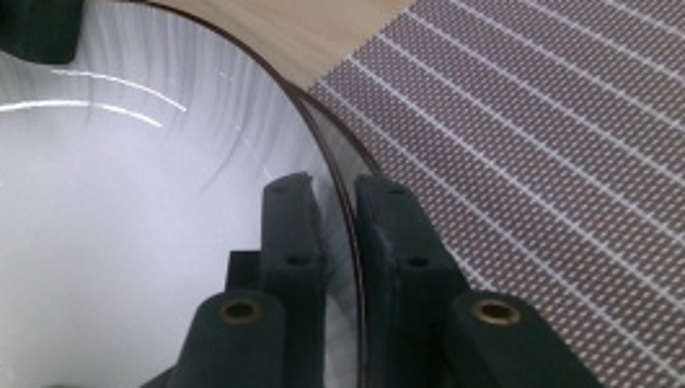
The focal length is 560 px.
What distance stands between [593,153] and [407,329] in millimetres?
97

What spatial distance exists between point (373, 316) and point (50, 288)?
0.12m

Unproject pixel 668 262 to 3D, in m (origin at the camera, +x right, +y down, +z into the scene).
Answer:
(0.073, 0.015, 0.135)

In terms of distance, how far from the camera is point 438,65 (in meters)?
0.18

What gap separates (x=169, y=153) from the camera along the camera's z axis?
6.13 inches

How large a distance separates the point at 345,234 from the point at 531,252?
0.07m

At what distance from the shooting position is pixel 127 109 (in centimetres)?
15.4

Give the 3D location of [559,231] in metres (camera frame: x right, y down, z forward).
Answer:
(0.053, 0.009, 0.144)

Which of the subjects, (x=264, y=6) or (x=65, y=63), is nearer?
(x=65, y=63)

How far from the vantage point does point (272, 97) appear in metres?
0.12

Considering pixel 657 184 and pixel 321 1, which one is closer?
pixel 657 184

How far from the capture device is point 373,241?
8.6 cm

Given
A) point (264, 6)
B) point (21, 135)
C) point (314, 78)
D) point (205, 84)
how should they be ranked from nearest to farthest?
point (205, 84) → point (21, 135) → point (314, 78) → point (264, 6)

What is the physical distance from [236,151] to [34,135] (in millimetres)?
69

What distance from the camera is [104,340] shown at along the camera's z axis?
15.6 centimetres

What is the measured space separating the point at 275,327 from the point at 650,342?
0.10 metres

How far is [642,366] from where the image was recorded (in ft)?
0.41

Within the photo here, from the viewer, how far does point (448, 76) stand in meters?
0.17

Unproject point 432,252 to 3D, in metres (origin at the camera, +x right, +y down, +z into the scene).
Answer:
(0.012, 0.008, 0.080)

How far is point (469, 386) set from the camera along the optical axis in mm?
65

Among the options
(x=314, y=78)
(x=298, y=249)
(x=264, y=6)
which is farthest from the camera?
(x=264, y=6)

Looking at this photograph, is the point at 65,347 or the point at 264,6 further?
the point at 264,6
